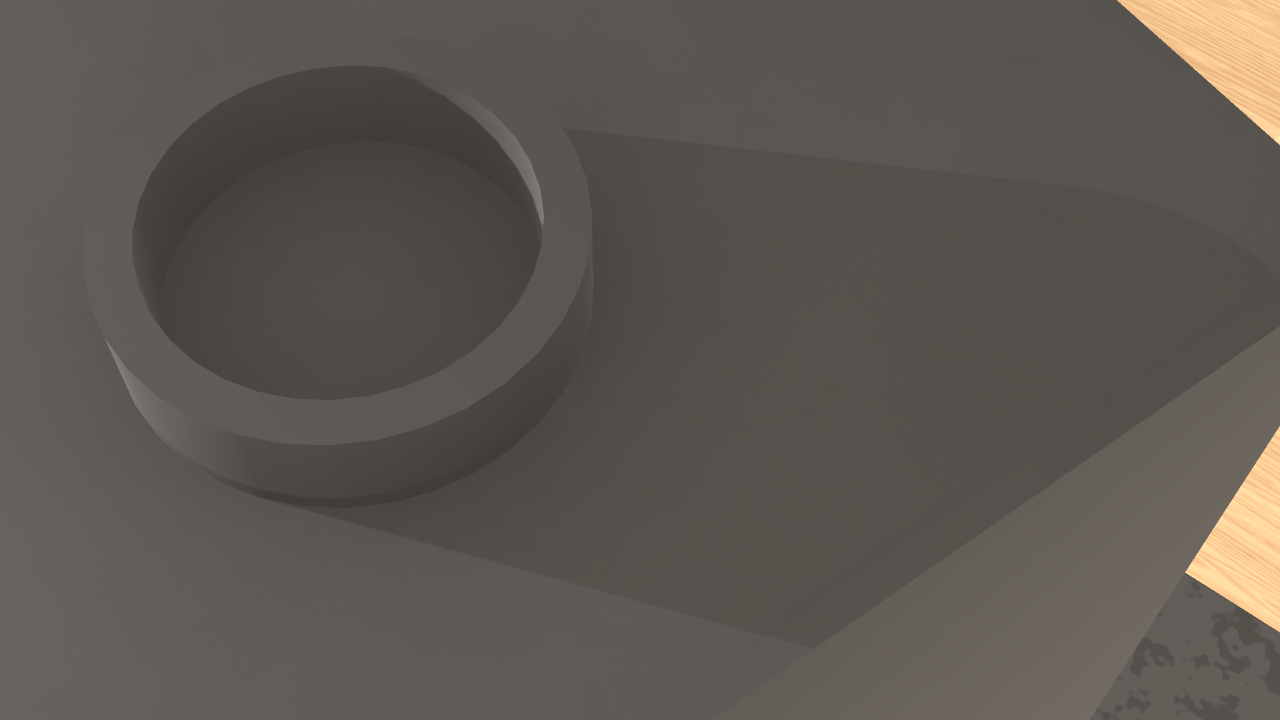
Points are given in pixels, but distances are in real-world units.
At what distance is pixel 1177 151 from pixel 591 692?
0.17 metres

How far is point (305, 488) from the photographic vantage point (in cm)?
32.5

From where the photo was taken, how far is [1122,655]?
54.1 centimetres

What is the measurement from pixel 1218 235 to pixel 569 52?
0.14 metres

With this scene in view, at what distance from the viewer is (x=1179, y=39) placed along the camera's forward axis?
1.67 meters

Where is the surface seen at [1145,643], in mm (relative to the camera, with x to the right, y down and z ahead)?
(187, 105, 668)

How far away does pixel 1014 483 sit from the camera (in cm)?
33.5

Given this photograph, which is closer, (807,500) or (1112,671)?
(807,500)

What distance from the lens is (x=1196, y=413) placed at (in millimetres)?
366

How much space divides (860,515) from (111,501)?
0.452 feet

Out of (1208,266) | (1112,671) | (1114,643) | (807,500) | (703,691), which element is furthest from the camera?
(1112,671)

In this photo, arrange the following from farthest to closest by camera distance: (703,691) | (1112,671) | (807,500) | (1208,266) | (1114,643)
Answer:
(1112,671), (1114,643), (1208,266), (807,500), (703,691)

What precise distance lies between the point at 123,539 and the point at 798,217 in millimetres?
146

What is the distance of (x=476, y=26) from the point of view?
39.2 centimetres

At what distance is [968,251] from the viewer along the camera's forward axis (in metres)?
0.36

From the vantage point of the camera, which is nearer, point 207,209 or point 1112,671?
point 207,209

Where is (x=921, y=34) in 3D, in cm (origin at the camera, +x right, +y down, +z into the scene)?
(6.1, -7.1, 39.3)

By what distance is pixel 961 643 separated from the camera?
38.9 cm

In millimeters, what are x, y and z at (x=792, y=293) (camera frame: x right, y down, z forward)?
(30, -13, 357)

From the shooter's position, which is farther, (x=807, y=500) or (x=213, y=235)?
(x=213, y=235)

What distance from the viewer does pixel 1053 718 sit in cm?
54.9

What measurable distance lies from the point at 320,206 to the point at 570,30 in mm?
69

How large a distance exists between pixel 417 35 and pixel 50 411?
4.46 inches
